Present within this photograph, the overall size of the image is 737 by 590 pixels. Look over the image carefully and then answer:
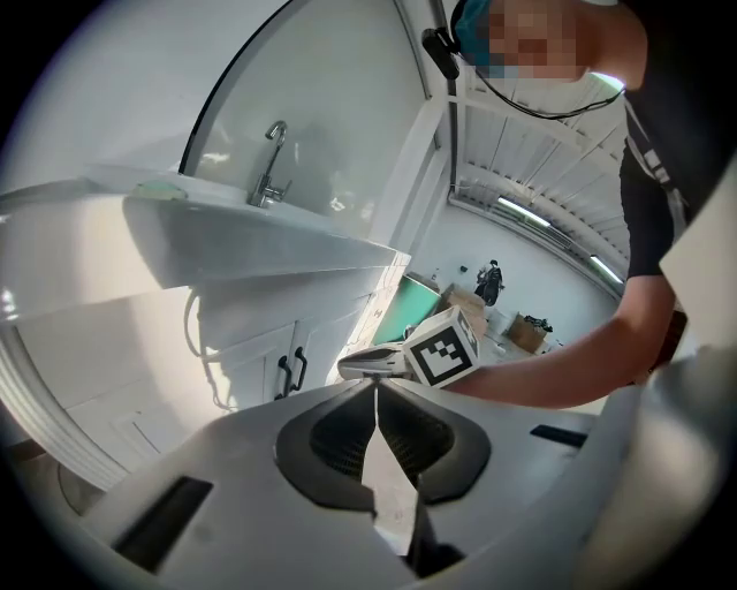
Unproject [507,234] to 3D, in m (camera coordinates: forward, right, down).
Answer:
(3.657, 3.470, -1.526)

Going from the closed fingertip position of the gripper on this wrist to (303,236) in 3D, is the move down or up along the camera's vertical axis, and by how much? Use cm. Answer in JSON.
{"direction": "up", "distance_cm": 10.7}

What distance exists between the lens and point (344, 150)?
0.831 m

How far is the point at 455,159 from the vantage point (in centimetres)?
244.6

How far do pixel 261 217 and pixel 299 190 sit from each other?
0.816 m

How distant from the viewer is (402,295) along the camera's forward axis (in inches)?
39.43

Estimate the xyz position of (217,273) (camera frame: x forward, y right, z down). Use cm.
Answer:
(9.3, -10.3, -1.4)

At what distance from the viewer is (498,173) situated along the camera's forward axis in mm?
2403

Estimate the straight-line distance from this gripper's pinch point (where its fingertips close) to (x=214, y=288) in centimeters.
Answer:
14.9

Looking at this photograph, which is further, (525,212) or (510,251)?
(510,251)

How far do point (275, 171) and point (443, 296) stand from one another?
2.455m

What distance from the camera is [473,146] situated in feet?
6.756

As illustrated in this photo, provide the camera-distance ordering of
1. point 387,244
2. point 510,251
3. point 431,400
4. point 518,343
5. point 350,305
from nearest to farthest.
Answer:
point 431,400 → point 350,305 → point 387,244 → point 518,343 → point 510,251

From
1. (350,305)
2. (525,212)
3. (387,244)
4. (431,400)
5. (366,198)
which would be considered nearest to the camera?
(431,400)

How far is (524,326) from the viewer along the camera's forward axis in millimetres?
3182

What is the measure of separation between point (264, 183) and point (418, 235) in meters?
3.150

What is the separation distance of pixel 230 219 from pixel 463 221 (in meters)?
4.877

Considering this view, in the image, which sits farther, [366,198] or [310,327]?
[366,198]

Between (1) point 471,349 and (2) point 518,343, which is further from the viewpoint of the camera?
(2) point 518,343

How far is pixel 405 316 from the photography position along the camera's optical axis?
1.091 metres

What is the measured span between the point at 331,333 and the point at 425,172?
281.1 centimetres

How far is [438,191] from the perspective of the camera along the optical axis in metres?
2.940

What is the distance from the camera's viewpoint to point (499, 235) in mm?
3738

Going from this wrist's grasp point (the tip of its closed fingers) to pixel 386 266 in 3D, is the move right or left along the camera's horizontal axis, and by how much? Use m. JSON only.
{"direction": "right", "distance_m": 0.035}

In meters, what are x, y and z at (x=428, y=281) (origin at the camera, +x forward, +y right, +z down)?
(2.513, 0.857, -0.185)

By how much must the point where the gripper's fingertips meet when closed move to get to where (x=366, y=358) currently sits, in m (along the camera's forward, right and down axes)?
(0.155, -0.015, 0.049)

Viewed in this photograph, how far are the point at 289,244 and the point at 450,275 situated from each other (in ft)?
15.274
